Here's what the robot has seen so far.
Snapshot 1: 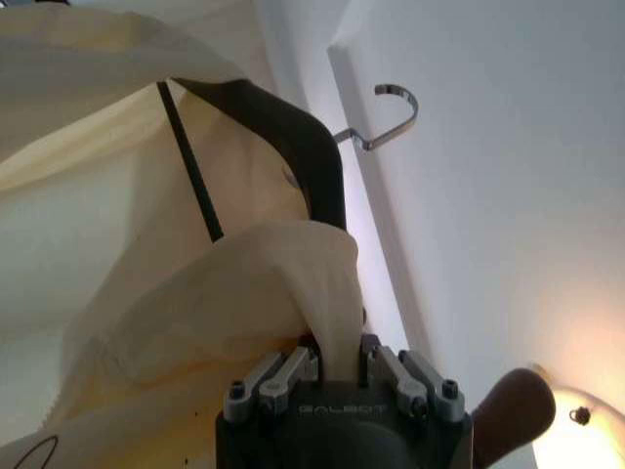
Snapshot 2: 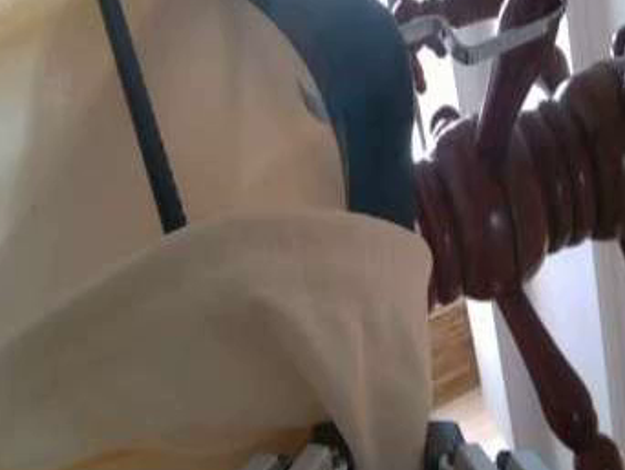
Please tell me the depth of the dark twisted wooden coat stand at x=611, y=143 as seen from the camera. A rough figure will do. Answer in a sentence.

It's about 358 mm away.

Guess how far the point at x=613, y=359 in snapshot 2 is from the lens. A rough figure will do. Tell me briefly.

Around 2953 mm.

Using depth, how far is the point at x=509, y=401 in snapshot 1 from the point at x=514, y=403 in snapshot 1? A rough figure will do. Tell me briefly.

Estimated: 7 mm.

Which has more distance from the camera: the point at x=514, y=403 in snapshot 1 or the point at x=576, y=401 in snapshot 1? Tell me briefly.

The point at x=576, y=401 in snapshot 1, I'd say.

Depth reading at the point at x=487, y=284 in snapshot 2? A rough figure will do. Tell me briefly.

Roughly 365 mm from the viewpoint.

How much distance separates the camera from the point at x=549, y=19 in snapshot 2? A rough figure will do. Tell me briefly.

Roughly 291 mm from the viewpoint.

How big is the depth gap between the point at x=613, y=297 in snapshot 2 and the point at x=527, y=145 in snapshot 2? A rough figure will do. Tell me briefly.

Roughly 2517 mm.

